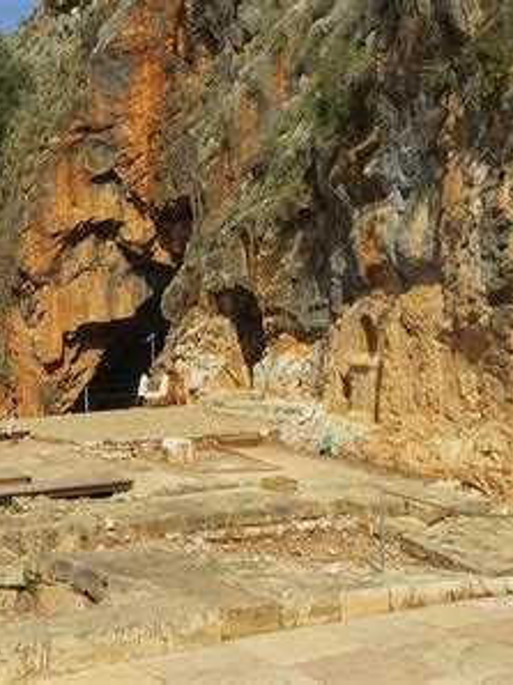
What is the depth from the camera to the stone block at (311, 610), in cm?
621.9
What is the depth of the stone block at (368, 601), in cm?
646.5
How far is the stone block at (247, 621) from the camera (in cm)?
598.4
